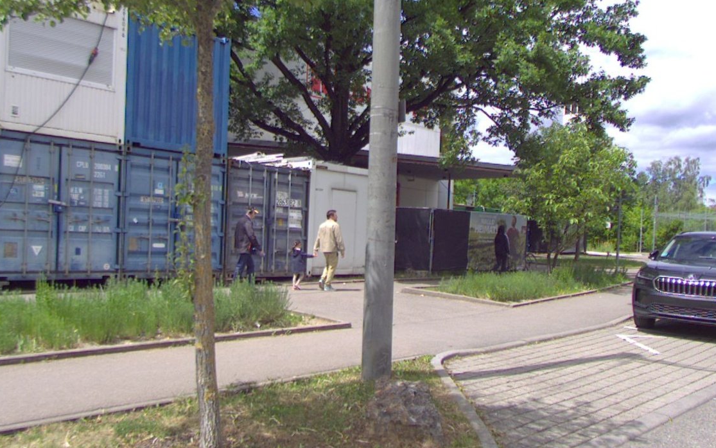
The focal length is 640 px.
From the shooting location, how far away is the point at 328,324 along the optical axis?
8.69 m

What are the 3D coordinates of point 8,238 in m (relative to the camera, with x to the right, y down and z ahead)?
(-6.21, 0.26, 10.98)

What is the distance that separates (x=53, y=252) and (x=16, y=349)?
584cm

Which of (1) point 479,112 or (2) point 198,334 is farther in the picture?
(1) point 479,112

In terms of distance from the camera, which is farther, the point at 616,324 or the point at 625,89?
the point at 625,89

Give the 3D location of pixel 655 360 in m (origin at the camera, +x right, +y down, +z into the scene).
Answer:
(3.63, 1.61, 7.96)

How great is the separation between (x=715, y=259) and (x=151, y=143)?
10407 millimetres

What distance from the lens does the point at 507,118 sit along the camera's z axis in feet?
67.9

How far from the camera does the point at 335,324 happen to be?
28.8 feet

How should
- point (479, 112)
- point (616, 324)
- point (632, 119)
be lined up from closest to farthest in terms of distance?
point (616, 324)
point (632, 119)
point (479, 112)

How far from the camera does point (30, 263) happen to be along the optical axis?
11.2 meters

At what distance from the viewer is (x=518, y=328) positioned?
9581 millimetres

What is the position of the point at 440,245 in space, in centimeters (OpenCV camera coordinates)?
(243, 63, 1909)

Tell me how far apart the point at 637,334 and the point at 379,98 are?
6.29m

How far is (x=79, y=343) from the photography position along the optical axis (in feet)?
21.4

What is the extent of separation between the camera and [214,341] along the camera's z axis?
7291 mm

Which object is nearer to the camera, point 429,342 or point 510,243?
point 429,342

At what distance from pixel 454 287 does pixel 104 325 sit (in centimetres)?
843

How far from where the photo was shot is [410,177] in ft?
124

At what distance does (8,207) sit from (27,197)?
0.36 meters

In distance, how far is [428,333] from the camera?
28.6ft

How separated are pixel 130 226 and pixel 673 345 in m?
9.79

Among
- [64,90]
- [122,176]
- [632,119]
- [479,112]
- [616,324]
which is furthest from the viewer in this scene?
[479,112]
